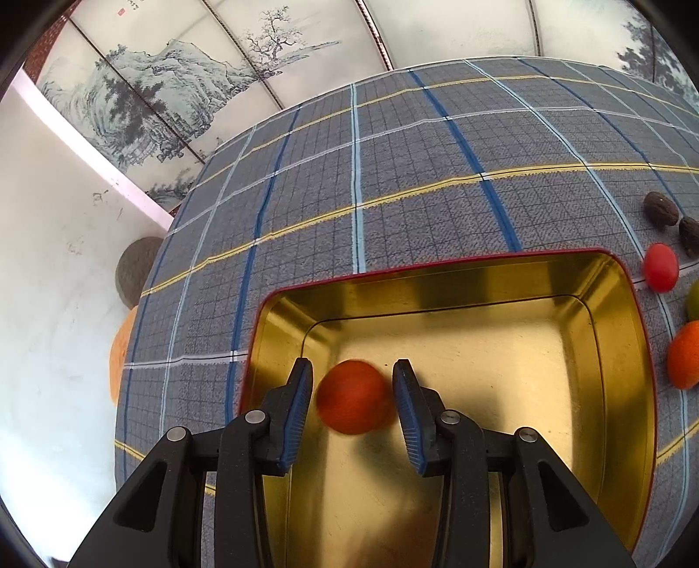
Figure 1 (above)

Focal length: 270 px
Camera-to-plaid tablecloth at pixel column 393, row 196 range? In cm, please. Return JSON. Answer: {"result_cm": 19.8}
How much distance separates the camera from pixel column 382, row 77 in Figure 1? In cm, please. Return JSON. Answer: {"result_cm": 34.0}
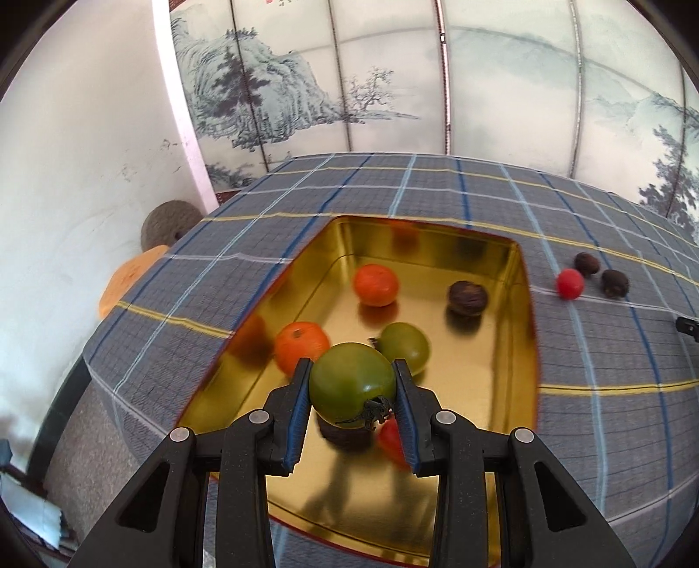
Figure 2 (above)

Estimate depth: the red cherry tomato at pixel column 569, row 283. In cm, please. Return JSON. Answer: {"result_cm": 19.1}
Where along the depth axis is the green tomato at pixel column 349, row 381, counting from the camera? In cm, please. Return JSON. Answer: {"result_cm": 9.2}
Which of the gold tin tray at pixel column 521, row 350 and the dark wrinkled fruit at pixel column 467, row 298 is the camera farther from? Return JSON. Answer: {"result": "dark wrinkled fruit"}
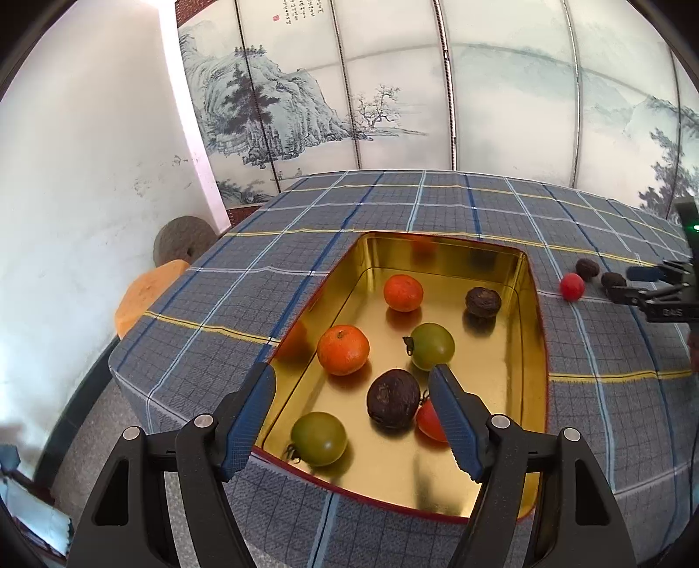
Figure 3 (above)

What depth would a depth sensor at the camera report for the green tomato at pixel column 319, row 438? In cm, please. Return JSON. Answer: {"result_cm": 14.3}
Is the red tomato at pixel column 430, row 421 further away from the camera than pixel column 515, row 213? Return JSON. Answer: {"result": false}
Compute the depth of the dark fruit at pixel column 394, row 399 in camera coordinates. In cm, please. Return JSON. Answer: {"result_cm": 16.0}
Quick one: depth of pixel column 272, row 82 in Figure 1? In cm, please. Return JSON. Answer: {"result_cm": 73.0}
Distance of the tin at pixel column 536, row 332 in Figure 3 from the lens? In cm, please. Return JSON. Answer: {"result_cm": 16.4}
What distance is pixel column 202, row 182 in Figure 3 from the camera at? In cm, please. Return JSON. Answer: {"result_cm": 149.6}
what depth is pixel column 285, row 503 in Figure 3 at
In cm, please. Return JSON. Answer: {"result_cm": 13.6}
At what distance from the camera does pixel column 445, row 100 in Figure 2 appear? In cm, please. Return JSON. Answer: {"result_cm": 69.3}
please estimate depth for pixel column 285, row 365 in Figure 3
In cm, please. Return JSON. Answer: {"result_cm": 18.8}
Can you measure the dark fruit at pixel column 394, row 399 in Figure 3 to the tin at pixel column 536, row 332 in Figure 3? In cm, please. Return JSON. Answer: {"result_cm": 11.7}
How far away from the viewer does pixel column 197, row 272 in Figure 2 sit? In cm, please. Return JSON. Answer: {"result_cm": 30.8}
